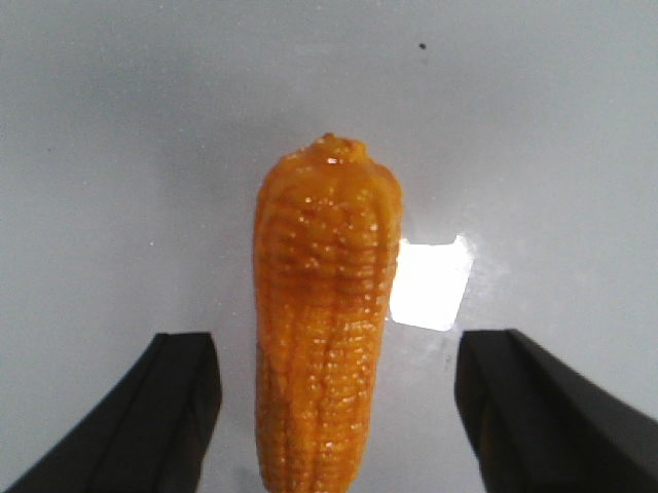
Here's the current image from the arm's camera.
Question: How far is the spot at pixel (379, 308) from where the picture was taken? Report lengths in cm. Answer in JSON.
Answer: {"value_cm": 14.2}

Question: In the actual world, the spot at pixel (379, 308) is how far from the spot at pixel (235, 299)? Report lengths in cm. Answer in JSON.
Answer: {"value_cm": 6.6}

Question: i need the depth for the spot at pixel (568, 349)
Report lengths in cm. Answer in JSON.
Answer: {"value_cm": 18.7}

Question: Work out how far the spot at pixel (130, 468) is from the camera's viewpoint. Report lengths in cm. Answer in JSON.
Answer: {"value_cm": 7.4}

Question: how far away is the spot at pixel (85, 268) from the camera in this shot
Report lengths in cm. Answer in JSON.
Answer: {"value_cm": 18.5}

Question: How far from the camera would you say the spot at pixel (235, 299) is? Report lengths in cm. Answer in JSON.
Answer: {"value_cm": 18.7}

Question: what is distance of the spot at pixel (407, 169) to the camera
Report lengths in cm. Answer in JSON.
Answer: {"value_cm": 17.0}

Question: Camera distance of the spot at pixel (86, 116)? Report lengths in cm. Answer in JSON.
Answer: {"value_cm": 16.9}

